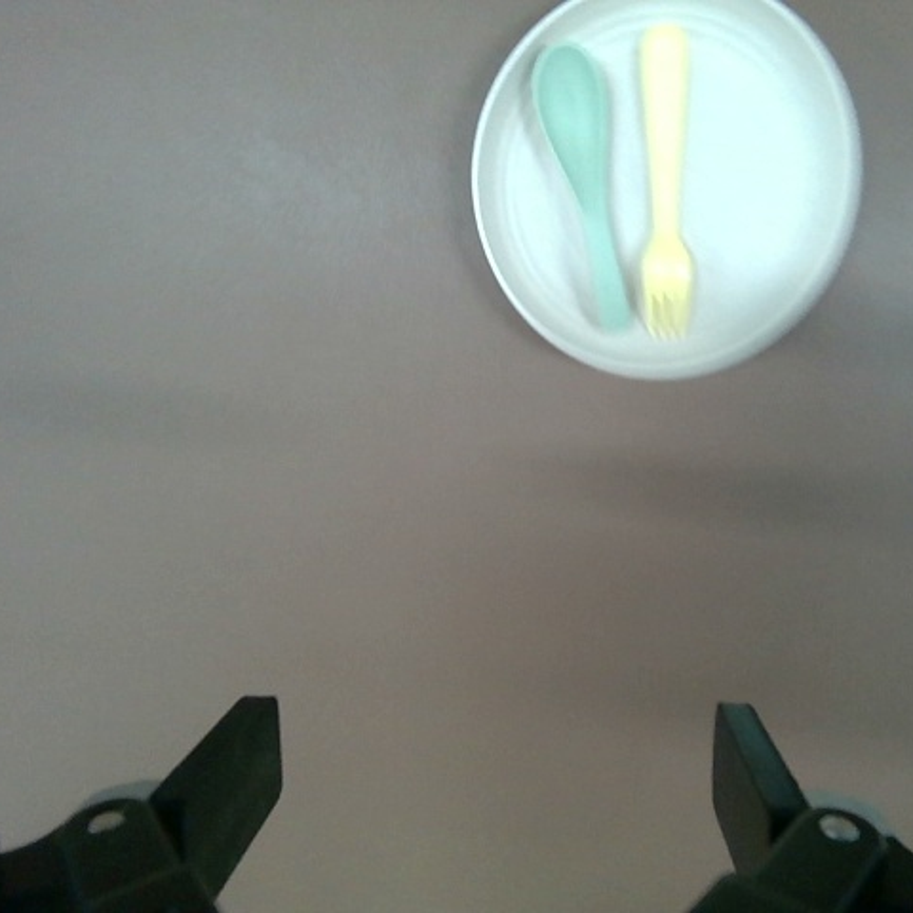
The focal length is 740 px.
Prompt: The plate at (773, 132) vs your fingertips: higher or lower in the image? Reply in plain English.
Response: In the image, the plate at (773, 132) appears higher than the fingertips.

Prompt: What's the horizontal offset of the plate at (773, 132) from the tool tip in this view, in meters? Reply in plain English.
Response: Close to 0.133 m right.

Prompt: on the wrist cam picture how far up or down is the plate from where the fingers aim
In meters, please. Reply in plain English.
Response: Move 0.221 m up.

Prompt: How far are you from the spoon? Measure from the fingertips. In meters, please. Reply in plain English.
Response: Roughly 0.335 m.

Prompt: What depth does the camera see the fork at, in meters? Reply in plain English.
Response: Around 0.407 m.

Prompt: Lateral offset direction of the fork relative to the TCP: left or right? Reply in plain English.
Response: right

